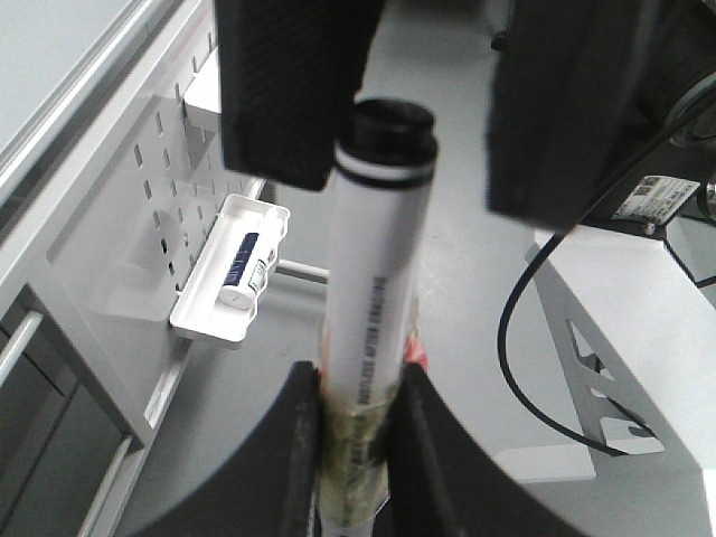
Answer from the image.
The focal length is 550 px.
Please determine how far apart point 695,166 and point 169,222 are. [centimeters] Answer in a sentence.
Answer:
It's about 44.9 cm.
please estimate depth for point 59,273
[centimeters] Tell me briefly.
Answer:
Estimated at 36.4 cm.
Quick one: point 612,497 nearer the lens than the small white wall tray at pixel 229,274? Write 1 for yes and 0 for no.
Answer:
1
